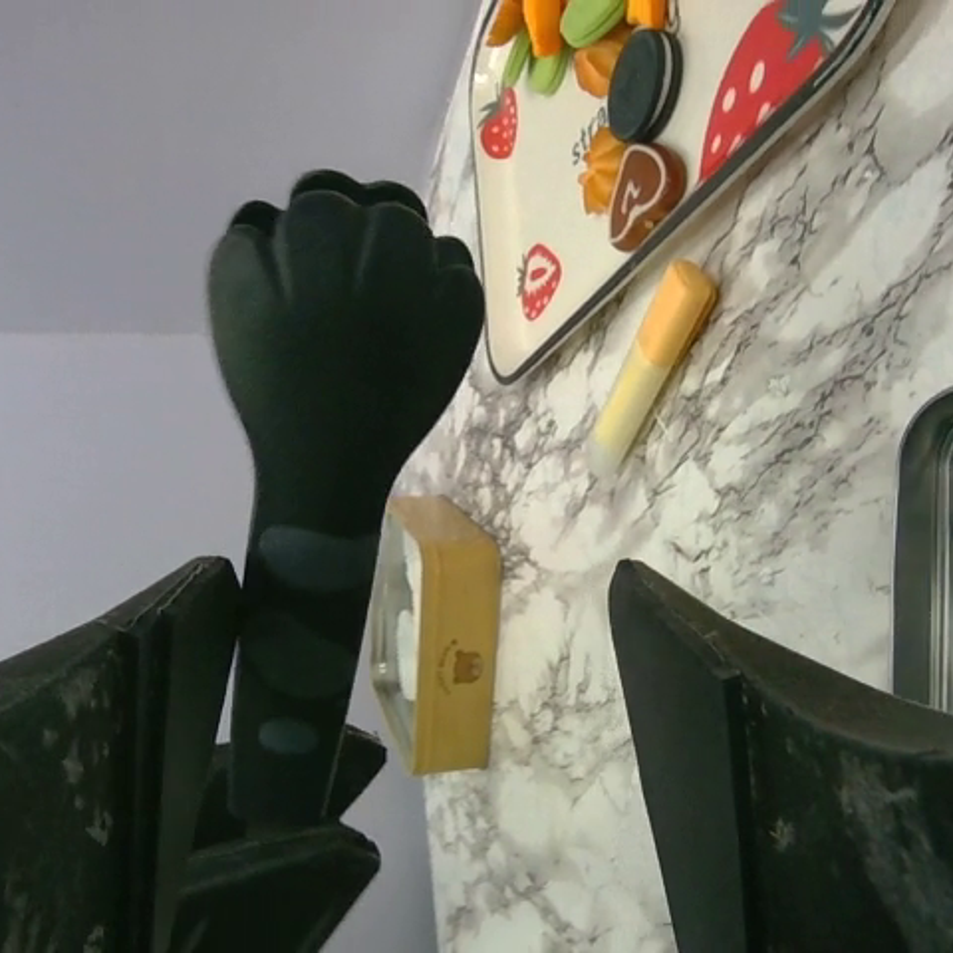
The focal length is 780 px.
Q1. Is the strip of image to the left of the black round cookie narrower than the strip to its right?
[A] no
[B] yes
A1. [A]

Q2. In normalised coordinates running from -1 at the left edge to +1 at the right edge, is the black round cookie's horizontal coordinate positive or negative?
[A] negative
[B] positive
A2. [B]

